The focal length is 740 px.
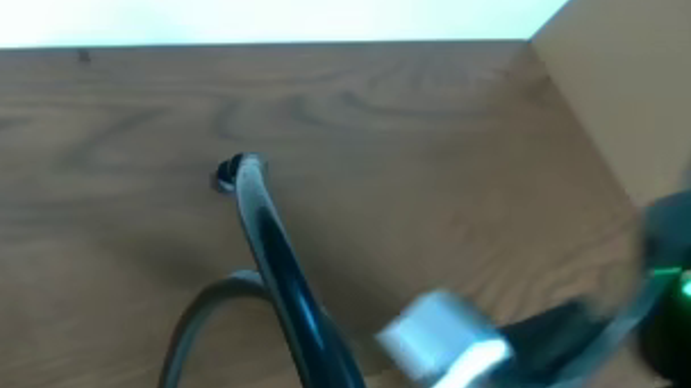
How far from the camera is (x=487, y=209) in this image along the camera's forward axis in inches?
30.89

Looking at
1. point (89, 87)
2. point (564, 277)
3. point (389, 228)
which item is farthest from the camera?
point (564, 277)

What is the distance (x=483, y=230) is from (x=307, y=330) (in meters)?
0.683

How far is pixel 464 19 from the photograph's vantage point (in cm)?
90.2

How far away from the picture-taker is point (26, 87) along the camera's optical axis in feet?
1.848

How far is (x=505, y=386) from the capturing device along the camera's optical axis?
0.215 m

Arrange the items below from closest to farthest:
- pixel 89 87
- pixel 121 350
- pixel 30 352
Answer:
pixel 30 352 → pixel 121 350 → pixel 89 87

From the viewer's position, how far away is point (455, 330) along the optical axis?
0.741 feet

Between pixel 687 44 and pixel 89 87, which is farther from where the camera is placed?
pixel 687 44

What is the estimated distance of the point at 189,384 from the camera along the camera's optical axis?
497mm

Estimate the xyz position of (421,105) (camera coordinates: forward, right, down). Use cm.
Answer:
(82.2, 8.4, -9.6)

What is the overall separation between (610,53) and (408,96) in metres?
0.322

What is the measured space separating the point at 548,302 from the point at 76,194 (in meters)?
0.473

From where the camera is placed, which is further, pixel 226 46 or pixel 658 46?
pixel 658 46

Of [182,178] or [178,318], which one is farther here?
[182,178]

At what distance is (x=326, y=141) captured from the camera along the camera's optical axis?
706 mm

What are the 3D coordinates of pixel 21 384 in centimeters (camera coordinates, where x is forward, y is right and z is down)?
(44.1, -19.5, 11.5)

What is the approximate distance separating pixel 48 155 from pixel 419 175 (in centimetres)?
36.1

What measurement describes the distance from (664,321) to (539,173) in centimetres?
63.8

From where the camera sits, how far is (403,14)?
821 millimetres

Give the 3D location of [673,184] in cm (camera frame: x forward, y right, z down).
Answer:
(92.5, 41.7, -1.1)

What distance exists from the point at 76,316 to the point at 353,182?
29.6cm

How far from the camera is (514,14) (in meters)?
0.956
